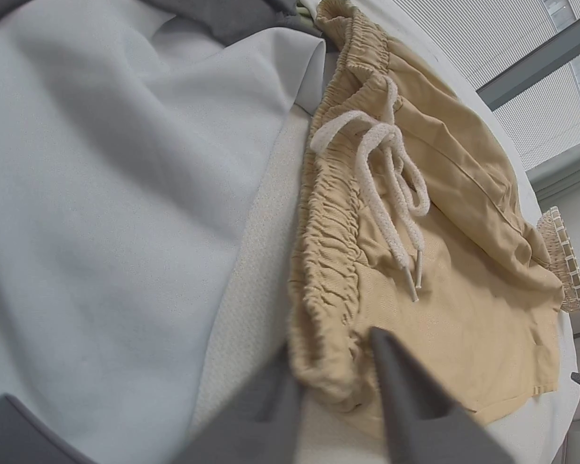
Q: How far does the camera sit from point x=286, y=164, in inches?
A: 4.7
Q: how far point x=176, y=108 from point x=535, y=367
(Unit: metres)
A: 0.441
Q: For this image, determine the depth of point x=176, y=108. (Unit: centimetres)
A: 7.7
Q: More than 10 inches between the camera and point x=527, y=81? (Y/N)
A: Y
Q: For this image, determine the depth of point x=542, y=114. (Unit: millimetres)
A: 831
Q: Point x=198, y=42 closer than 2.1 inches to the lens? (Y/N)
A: N
